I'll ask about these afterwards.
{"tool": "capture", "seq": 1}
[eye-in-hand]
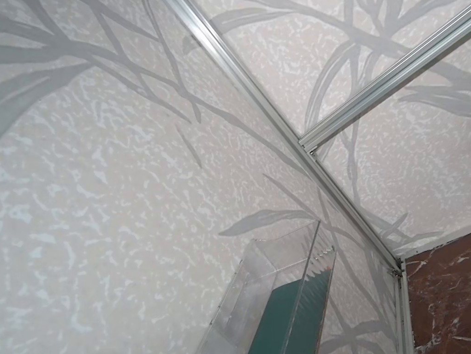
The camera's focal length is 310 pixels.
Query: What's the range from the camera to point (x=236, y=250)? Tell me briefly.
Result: Around 46.6cm.
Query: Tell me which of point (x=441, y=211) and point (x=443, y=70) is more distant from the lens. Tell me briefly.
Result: Point (x=441, y=211) is deeper.
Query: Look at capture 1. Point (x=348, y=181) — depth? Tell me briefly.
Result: Depth: 72.9cm.
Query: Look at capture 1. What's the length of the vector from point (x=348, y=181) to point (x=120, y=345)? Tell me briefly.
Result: The distance is about 59.0cm.
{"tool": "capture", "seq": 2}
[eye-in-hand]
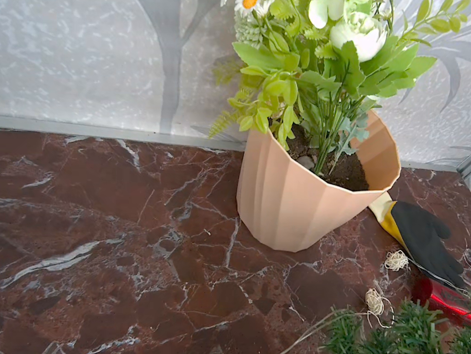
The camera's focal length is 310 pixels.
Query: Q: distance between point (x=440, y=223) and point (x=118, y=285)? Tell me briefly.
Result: 59.0cm
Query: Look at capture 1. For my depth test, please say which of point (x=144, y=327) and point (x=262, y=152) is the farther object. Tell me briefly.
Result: Farther: point (x=262, y=152)
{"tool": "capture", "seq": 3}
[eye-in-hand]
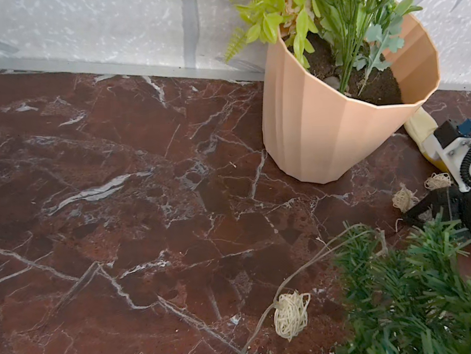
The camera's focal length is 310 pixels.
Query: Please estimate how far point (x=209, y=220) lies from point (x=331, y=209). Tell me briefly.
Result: Close to 17.8cm.
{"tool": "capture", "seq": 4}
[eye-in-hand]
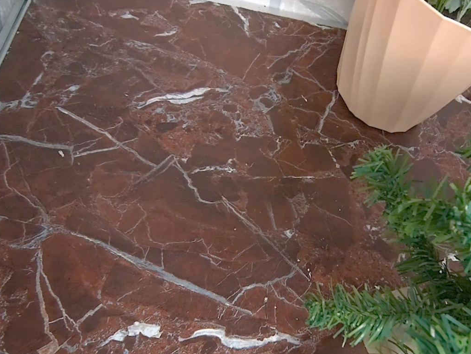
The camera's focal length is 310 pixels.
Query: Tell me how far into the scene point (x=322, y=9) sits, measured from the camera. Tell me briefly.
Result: Estimated at 55.9cm.
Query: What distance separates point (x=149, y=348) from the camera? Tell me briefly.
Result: Approximately 30.7cm.
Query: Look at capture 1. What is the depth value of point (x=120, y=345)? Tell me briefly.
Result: Looks like 30.8cm.
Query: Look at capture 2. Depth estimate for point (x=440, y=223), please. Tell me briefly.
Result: Roughly 57.6cm from the viewpoint.
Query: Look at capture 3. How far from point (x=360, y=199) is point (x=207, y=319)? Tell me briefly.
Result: Looks like 27.6cm.
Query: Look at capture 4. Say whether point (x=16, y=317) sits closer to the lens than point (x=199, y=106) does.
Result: Yes
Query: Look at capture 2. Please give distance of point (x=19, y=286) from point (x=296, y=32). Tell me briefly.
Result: The distance is about 37.0cm.
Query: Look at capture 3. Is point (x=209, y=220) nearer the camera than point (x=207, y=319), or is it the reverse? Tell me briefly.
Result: Point (x=207, y=319) sits closer.
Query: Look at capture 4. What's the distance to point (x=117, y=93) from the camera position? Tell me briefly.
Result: 43.9cm.
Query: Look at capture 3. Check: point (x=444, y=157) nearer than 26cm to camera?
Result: No
